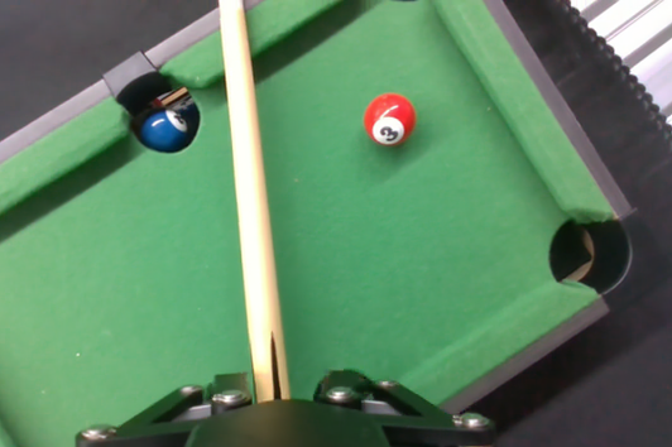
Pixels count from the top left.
real distance the pool ball located at <389, 119> to the blue ball located at <164, 128> = 11 cm
lens-to-pool ball located at <389, 119> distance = 27 cm
